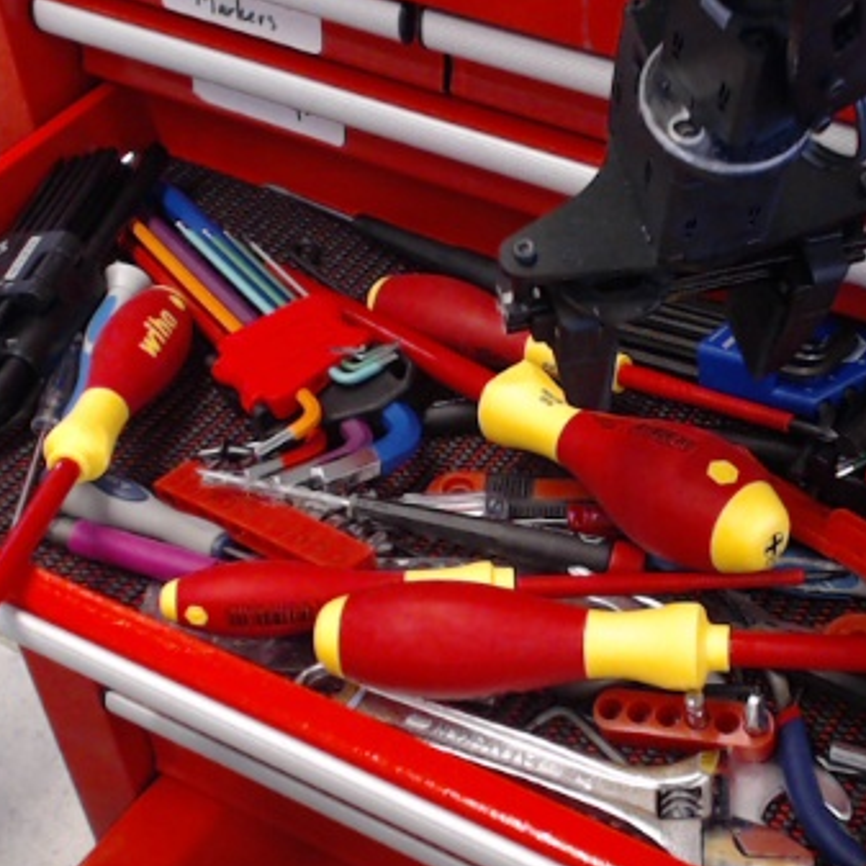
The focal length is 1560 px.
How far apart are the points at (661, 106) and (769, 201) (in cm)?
4.0
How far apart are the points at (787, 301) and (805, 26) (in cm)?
12.6
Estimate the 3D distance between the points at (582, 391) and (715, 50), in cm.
11.9
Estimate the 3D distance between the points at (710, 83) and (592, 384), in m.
0.106
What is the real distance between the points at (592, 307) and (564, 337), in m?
0.010
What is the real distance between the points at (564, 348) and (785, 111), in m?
0.088
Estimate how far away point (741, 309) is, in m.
0.450
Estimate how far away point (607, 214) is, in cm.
38.2
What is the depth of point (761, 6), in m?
0.311
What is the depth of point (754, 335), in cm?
44.6
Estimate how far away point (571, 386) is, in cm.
41.3
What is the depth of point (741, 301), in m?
0.449
